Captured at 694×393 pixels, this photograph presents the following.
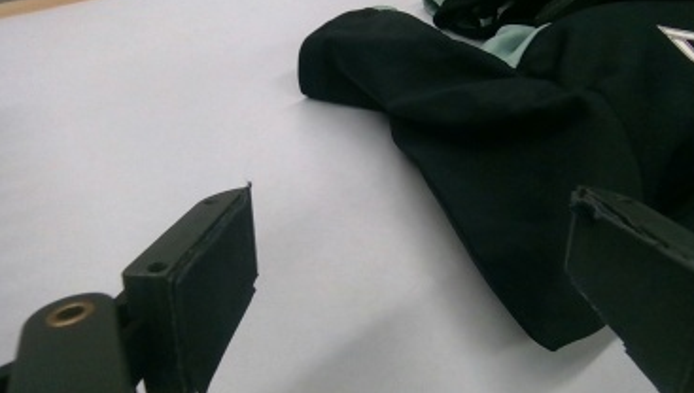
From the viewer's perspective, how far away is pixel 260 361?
0.460 feet

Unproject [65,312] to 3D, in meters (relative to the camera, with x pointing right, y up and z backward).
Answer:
(-0.043, -0.018, -0.065)

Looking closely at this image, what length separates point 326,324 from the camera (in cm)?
14.8

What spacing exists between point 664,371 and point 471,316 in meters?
0.08

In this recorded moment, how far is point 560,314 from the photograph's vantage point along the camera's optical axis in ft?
0.41

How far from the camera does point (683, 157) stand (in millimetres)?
151

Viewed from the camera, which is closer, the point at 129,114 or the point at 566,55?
the point at 566,55

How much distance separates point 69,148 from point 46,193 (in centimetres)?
3.1

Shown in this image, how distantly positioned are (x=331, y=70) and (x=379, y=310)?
0.14 metres

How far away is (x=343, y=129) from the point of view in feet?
0.72

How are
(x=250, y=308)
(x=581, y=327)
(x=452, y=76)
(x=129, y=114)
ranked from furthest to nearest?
(x=129, y=114) > (x=452, y=76) > (x=250, y=308) > (x=581, y=327)

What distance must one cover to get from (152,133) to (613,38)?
0.757 feet

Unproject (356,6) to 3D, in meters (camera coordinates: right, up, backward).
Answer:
(0.008, 0.151, -0.321)

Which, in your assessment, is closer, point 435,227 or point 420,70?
point 435,227

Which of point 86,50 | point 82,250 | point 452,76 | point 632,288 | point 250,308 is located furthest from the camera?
point 86,50

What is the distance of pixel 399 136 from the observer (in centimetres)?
19.8

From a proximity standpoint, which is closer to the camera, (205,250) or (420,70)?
(205,250)

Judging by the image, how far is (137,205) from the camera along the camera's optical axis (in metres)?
0.19

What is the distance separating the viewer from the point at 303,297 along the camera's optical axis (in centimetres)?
15.5

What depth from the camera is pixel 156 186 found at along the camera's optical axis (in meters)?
0.20

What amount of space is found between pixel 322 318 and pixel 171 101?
164 mm

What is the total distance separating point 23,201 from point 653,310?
0.23 metres

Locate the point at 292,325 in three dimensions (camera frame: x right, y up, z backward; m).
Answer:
(-0.019, -0.046, -0.148)
